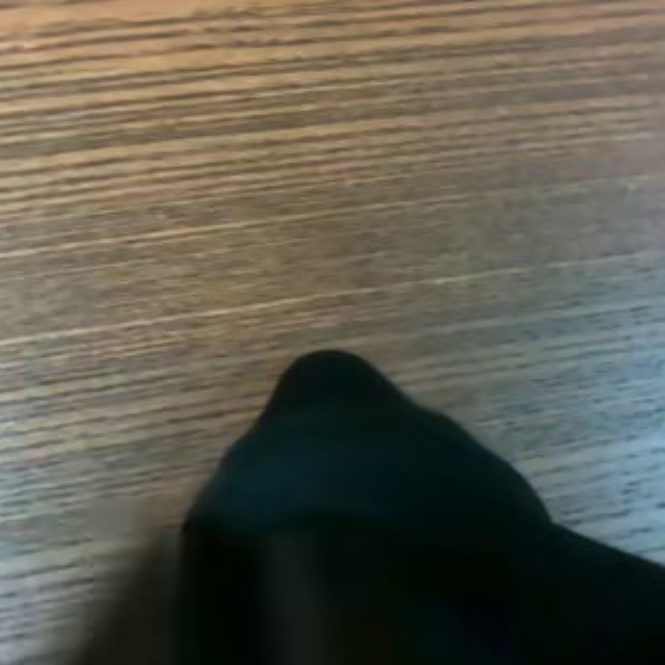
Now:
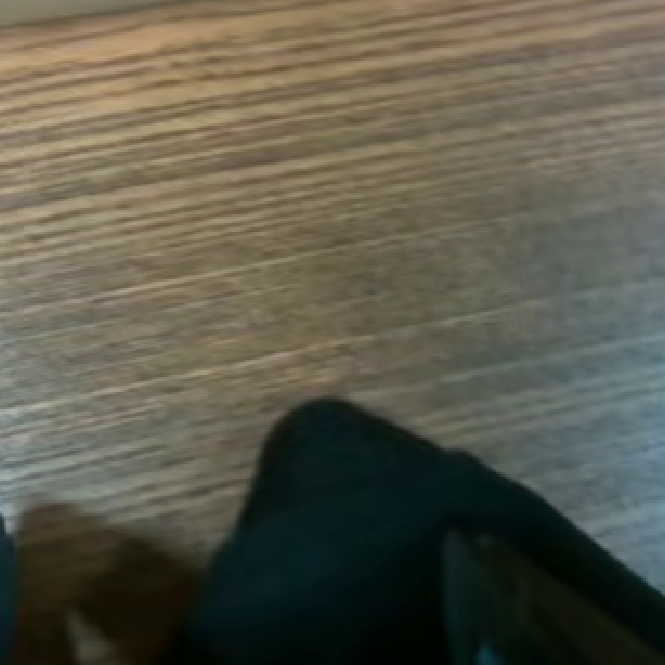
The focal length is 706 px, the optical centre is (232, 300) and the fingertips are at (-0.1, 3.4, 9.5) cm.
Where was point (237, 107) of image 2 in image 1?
[263, 74]
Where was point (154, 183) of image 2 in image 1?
[185, 138]
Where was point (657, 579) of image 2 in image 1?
[596, 511]
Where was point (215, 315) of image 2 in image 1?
[234, 261]
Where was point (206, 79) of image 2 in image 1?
[236, 45]
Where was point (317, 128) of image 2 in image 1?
[334, 99]
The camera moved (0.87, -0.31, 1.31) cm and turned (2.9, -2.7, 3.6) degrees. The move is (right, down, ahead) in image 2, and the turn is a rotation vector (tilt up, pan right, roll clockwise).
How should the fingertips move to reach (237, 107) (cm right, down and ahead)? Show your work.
Same point in image 1: (263, 74)
Lens distortion: small
Corrected for the turn = (263, 74) rotated by (-2.9, 2.7, -3.6) degrees = (283, 110)
Parallax in x = 283 - 237 = 46 px
Pixels from centre = 283 - 232 = 51 px
Depth = (focal length * move right - pixels from centre * move ahead) / parallax = (706 * 0.87 - 51 * 1.31) / 46 = (614.22 - 66.81) / 46 = 547.41 / 46 = 11.9 cm
Right of the camera = (x - centre x) * depth / focal length = (237 - 232) * 11.9 / 706 = 0.1 cm
Down from the camera = (y - centre y) * depth / focal length = (107 - 300) * 11.9 / 706 = -3.3 cm
From the fingertips = (right, down, depth) - fingertips = (0.1, -3.3, 11.9) - (-0.1, 3.4, 9.5) = (0.2, -6.7, 2.4) cm
If I closed now, would that point be between the fingertips? no
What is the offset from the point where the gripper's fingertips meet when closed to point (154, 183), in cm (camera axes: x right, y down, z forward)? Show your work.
Same point in image 1: (185, 138)
Lens distortion: small
Corrected for the turn = (185, 138) rotated by (-2.9, 2.7, -3.6) degrees = (210, 178)
Parallax in x = 210 - 154 = 56 px
Pixels from centre = 210 - 232 = -22 px
Depth = (focal length * move right - pixels from centre * move ahead) / parallax = (706 * 0.87 - (-22) * 1.31) / 56 = (614.22 - (-28.82)) / 56 = 643.04 / 56 = 11.5 cm
Right of the camera = (x - centre x) * depth / focal length = (154 - 232) * 11.5 / 706 = -1.3 cm
Down from the camera = (y - centre y) * depth / focal length = (183 - 300) * 11.5 / 706 = -1.9 cm
From the fingertips = (right, down, depth) - fingertips = (-1.3, -1.9, 11.5) - (-0.1, 3.4, 9.5) = (-1.2, -5.3, 2.0) cm
If I closed now, would that point be between the fingertips? no
